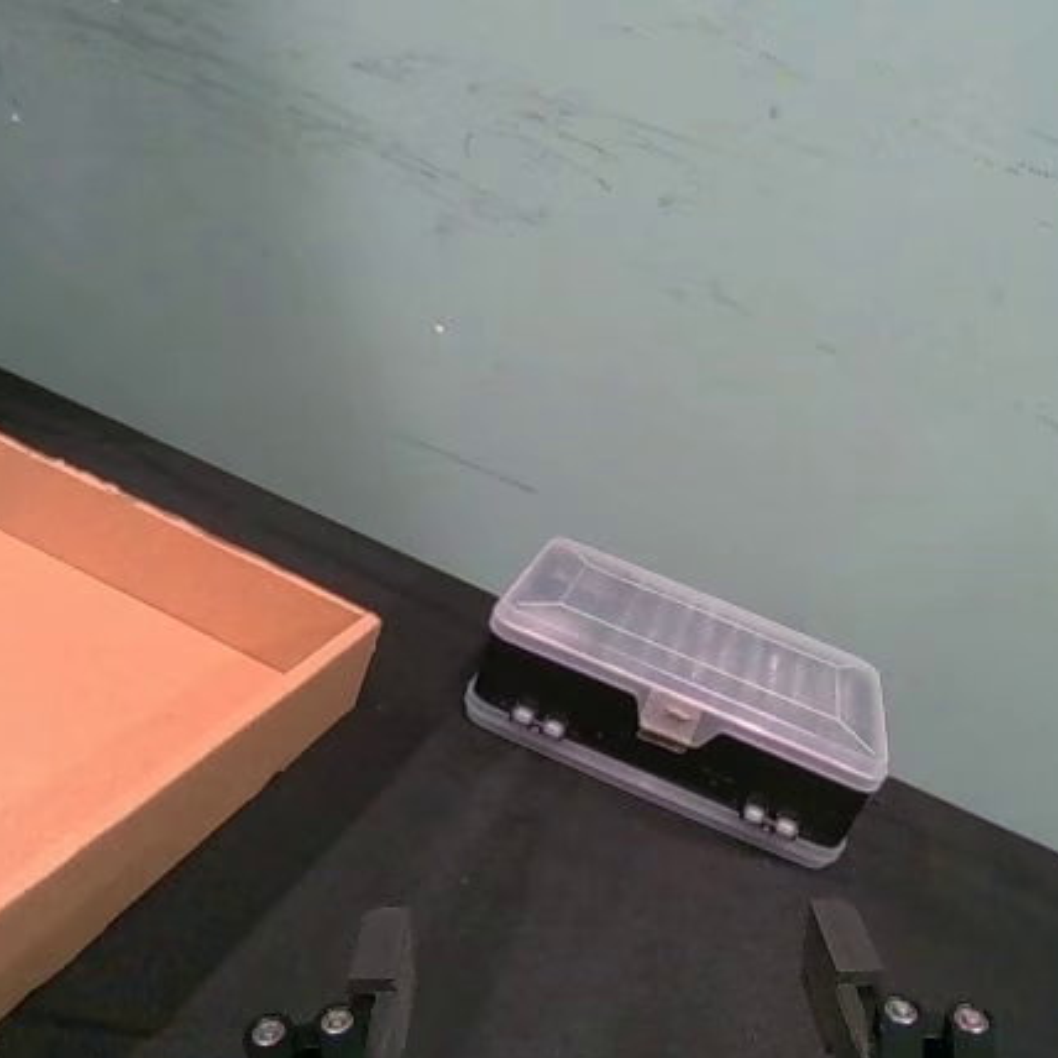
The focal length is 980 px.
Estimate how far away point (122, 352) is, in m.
0.82
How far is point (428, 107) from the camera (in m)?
0.66
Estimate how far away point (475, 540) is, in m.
0.77
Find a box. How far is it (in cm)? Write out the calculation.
Position in the image: (690, 693)
Edges: (490, 619), (882, 784)
Span in the image = sqrt((882 - 490)^2 + (784 - 619)^2) = 425 px
True span: about 15.1 cm
Distance = focal length * true span / span in the image = 980 * 15.1 / 425 = 34.8 cm
